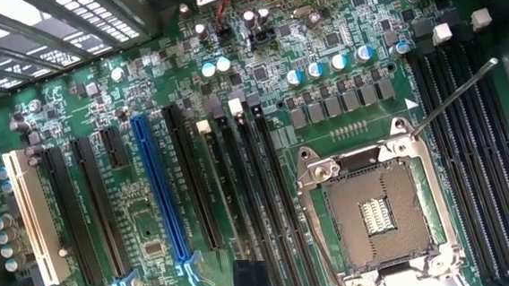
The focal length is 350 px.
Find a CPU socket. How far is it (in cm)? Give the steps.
Pixel: (380, 220)
Endpoints: (315, 242), (444, 198)
Size in pixels = √((444 − 315)² + (242 − 198)²) = 136 px
True size ≈ 7.8 cm
Depth = focal length × true size ÷ size in pixels = 350 × 7.8 ÷ 136 = 20.1 cm
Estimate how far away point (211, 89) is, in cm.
21.5
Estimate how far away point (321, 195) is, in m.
0.21
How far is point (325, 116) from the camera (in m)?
0.21
